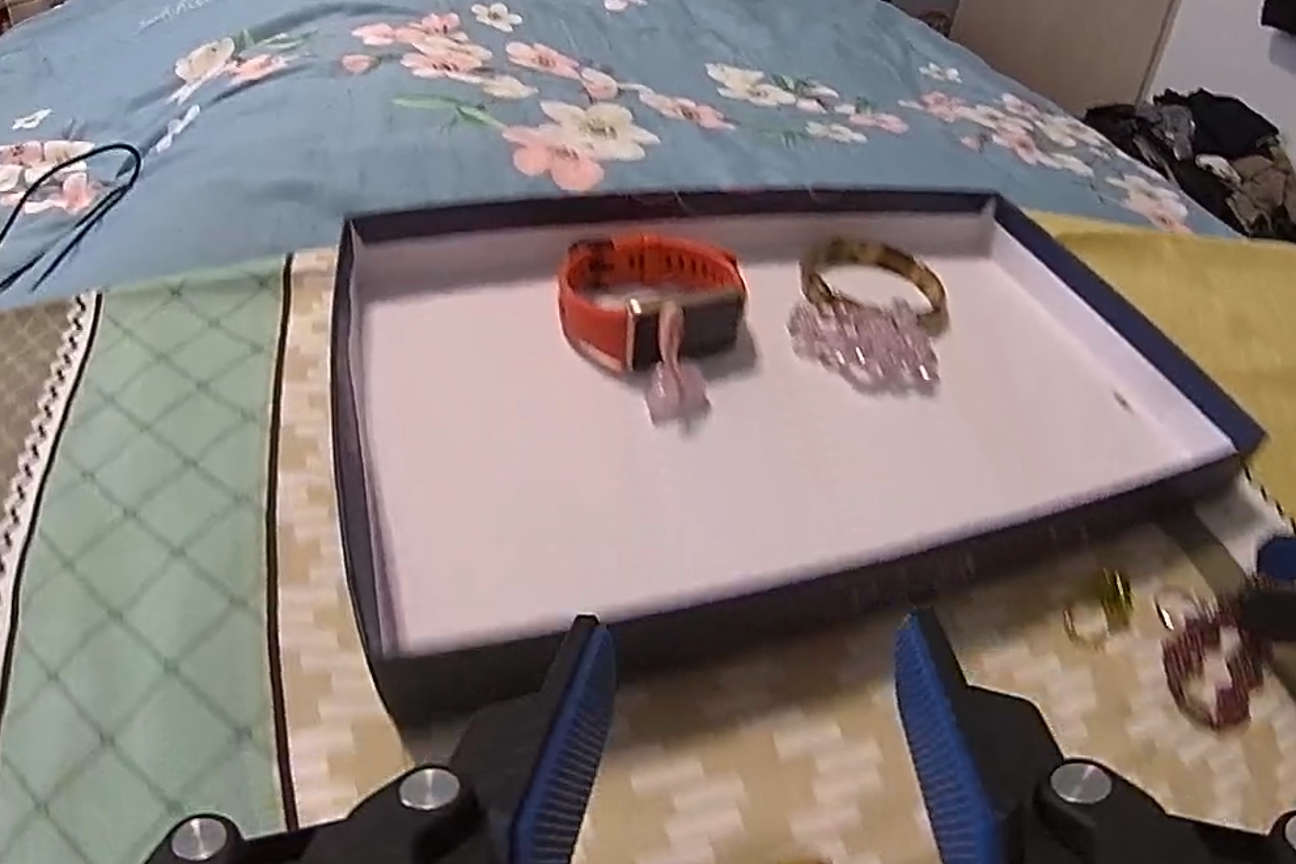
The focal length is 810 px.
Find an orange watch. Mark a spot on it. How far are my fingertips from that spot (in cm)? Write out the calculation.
Where the fingertips would meet: pixel (752, 637), depth ≈ 13.1 cm
Orange watch: pixel (618, 265), depth ≈ 29.8 cm
Ahead = object depth − fingertip depth = 29.8 − 13.1 = 16.7 cm
Right of the fingertips ≈ -5.1 cm
Down from the fingertips ≈ -9.6 cm
Distance = √(ahead² + right² + down²) = √(16.7² + (-5.1)² + (-9.6)²) = 19.9 cm
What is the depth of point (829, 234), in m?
0.349
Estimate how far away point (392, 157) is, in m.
0.466
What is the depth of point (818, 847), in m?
0.159
